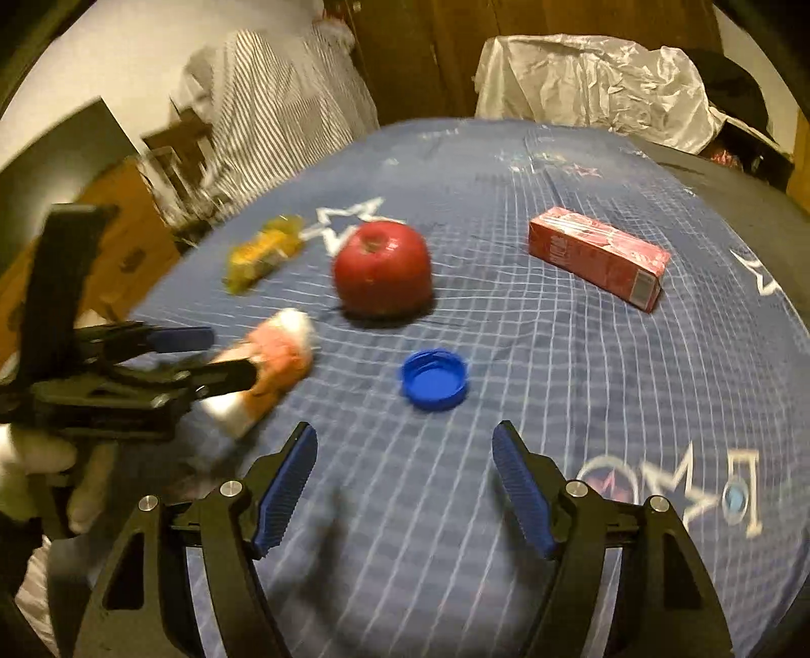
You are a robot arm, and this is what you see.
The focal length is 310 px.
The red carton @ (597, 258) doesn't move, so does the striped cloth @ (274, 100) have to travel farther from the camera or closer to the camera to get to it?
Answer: Closer.
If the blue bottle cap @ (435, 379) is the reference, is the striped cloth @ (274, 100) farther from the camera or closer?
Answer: Farther.
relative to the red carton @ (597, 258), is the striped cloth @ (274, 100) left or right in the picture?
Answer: Left.
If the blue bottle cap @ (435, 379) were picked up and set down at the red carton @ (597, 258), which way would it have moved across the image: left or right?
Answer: Right.
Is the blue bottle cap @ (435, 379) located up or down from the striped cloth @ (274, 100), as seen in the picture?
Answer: Down.
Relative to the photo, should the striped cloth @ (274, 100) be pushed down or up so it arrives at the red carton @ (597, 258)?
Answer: Down.
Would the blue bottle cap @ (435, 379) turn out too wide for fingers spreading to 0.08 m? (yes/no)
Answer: No.
